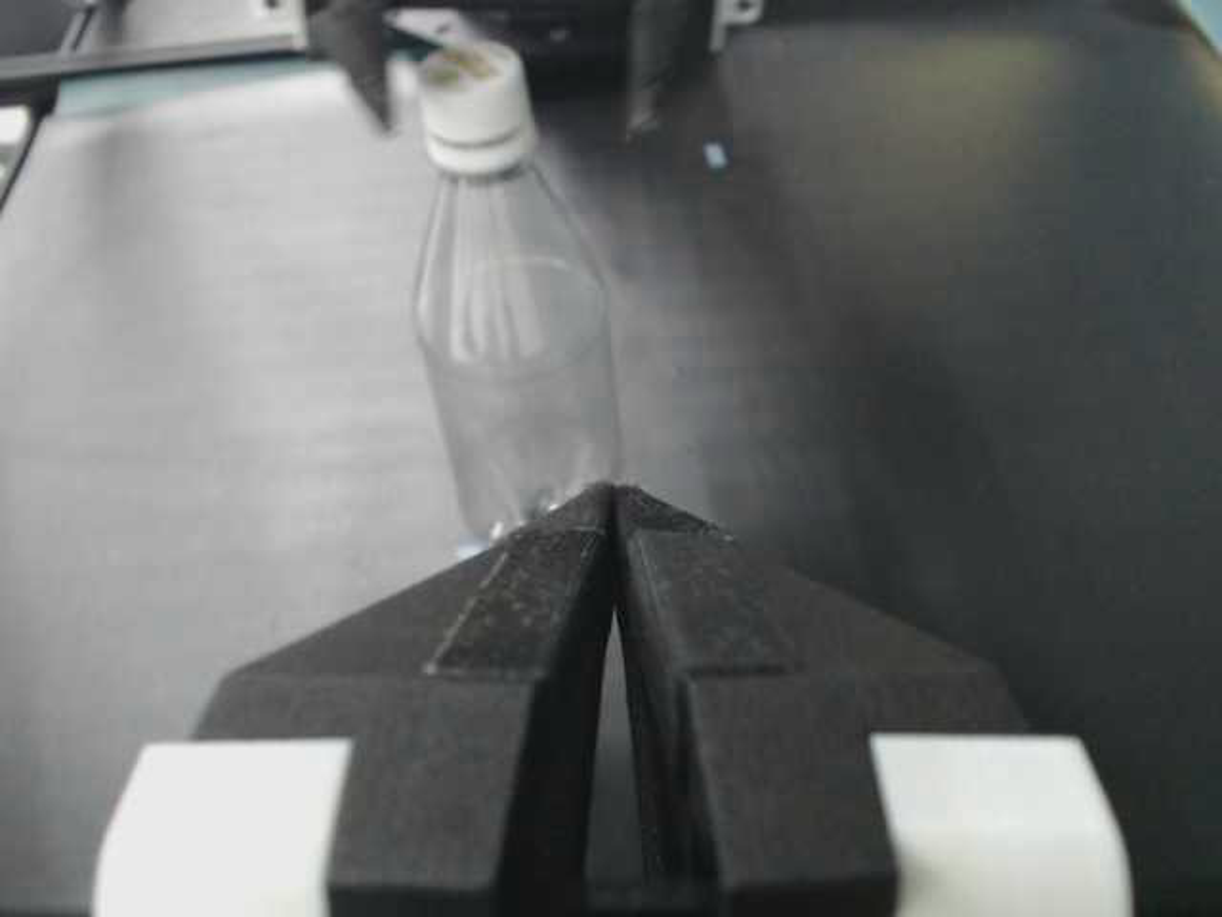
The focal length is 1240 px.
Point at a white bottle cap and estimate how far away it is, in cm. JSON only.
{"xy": [472, 85], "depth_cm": 25.2}
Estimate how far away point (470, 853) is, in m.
0.08
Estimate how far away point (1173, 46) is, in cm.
70.9
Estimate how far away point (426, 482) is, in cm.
51.7
